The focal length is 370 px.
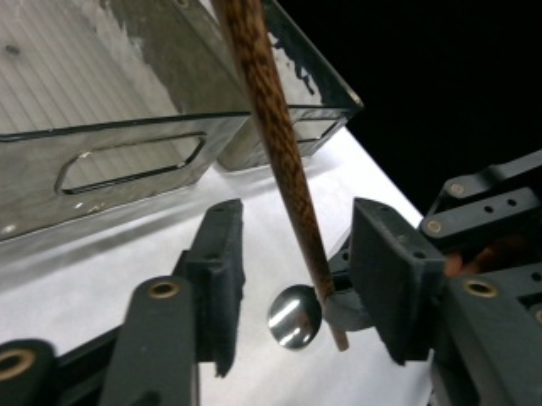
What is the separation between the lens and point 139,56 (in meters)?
0.280

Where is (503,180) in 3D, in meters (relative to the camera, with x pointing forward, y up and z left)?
(0.146, 0.009, -0.092)

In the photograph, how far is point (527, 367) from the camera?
0.165 feet

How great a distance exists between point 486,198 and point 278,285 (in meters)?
0.155

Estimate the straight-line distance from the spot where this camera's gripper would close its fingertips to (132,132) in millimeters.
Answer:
93

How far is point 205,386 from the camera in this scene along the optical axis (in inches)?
7.41

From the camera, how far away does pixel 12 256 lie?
170 mm

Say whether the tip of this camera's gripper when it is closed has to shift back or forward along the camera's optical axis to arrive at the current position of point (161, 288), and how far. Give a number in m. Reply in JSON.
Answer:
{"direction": "back", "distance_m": 0.043}

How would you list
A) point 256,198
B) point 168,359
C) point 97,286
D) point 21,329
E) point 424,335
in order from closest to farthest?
point 168,359 → point 424,335 → point 21,329 → point 97,286 → point 256,198

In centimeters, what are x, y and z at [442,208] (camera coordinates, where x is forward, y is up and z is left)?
(14.9, -0.2, -6.9)

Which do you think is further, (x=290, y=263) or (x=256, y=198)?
(x=256, y=198)

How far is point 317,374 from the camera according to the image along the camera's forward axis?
23.8cm

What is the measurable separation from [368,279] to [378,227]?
0.014 metres

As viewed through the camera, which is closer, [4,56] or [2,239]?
[2,239]

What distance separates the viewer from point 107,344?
67mm

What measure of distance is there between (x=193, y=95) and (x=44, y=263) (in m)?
0.142

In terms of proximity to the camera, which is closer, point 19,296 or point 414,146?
point 19,296

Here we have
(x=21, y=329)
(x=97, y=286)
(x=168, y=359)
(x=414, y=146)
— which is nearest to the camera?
(x=168, y=359)

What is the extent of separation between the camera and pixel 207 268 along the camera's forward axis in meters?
0.075

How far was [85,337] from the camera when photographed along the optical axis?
0.169m

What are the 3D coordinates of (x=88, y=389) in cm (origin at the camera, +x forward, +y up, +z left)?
(6.2, -3.2, 3.1)

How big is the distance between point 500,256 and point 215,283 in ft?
0.444

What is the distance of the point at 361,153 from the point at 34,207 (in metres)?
0.408

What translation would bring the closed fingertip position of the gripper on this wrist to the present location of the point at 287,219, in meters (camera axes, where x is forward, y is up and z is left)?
(0.200, -0.006, -0.005)

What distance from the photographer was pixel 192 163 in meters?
0.230

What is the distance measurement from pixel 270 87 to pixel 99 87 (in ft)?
0.818

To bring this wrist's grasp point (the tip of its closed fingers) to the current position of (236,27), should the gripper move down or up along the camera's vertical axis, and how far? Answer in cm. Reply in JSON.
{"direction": "up", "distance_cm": 3.4}
